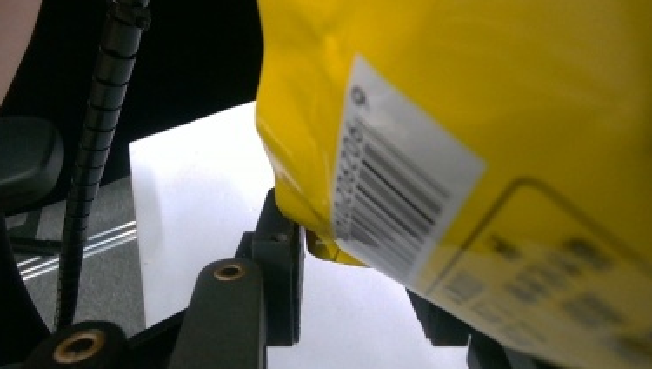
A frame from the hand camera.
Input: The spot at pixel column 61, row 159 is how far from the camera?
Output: 0.243 meters.
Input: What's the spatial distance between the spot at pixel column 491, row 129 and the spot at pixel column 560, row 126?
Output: Estimated: 0.007 meters.
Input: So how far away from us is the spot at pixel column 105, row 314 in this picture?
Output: Roughly 0.996 meters from the viewpoint.
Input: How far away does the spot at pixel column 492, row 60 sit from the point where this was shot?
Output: Approximately 0.041 meters.
